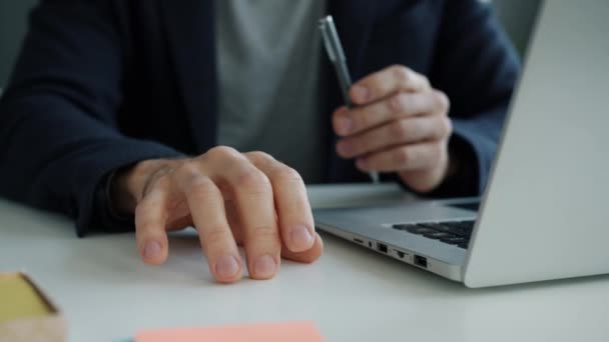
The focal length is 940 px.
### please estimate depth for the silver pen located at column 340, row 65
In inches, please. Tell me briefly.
The silver pen located at column 340, row 65 is at a depth of 29.7 in.

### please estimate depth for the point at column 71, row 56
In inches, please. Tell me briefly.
The point at column 71, row 56 is at a depth of 32.5 in.

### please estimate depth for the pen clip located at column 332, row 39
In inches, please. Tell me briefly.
The pen clip located at column 332, row 39 is at a depth of 29.3 in.

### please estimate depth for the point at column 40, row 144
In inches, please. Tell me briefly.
The point at column 40, row 144 is at a depth of 26.6 in.

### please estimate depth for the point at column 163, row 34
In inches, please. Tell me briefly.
The point at column 163, row 34 is at a depth of 36.4 in.

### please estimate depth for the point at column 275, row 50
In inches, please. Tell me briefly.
The point at column 275, row 50 is at a depth of 39.1 in.

